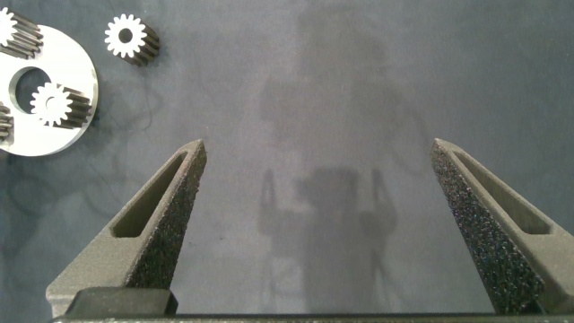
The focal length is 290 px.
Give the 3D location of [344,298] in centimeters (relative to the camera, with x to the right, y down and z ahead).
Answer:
(5.2, 13.2, 28.1)

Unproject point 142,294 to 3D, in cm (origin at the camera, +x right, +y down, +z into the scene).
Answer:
(-3.3, 2.9, 6.4)

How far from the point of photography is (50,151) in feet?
0.983

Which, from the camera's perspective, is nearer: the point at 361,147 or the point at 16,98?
the point at 361,147

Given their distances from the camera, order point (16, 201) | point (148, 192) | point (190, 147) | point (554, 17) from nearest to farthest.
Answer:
point (148, 192) → point (190, 147) → point (554, 17) → point (16, 201)

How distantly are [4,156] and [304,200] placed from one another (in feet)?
1.080

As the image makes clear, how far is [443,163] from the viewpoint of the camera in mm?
115

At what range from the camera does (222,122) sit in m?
0.295

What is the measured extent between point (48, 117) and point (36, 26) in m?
0.102

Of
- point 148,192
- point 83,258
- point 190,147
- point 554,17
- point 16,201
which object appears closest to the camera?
point 83,258

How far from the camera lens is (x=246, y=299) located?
0.290 meters

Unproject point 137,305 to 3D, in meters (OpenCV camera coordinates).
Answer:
(-0.033, 0.031, 0.062)

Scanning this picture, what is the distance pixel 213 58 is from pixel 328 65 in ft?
0.387

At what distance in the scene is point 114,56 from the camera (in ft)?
1.007

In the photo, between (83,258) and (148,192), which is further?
(148,192)

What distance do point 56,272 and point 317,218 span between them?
28.4cm

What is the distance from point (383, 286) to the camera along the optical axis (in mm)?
278

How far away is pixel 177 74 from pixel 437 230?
0.986ft

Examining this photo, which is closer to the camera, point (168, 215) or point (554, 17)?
point (168, 215)

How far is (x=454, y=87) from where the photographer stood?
276 millimetres

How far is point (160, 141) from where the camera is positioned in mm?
300

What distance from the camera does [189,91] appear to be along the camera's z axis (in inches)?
11.76

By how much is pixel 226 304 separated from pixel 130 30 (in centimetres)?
28.6
